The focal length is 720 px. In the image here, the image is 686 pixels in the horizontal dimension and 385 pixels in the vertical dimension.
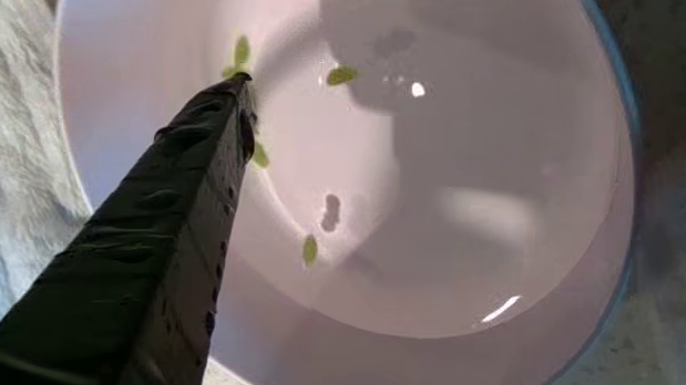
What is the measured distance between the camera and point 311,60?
0.17 meters

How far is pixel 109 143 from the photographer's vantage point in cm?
17.5

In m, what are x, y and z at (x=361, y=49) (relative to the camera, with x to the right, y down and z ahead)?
(0.005, -0.033, 0.165)

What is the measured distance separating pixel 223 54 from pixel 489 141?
68mm

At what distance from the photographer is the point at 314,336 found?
0.19 m

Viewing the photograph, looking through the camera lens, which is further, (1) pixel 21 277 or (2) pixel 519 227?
(1) pixel 21 277

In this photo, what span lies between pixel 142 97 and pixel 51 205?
0.07 metres

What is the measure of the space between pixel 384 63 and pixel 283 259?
6.2cm

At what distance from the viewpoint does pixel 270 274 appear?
0.634ft

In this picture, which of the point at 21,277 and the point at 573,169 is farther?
the point at 21,277

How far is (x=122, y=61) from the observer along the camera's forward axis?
0.556 feet

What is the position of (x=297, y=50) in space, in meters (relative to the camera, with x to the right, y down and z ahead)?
(-0.011, -0.034, 0.172)

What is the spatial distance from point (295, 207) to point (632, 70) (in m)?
0.09

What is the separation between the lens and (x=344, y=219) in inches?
7.48

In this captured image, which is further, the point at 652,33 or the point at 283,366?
the point at 283,366

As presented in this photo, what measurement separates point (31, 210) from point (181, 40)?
3.31 inches

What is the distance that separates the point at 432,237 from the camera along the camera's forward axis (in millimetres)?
180

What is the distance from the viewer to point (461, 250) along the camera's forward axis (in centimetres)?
17.7

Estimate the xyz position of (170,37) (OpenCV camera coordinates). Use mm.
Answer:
(-40, -37, 172)

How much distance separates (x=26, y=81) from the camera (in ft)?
0.71

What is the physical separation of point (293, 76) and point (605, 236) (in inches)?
3.28
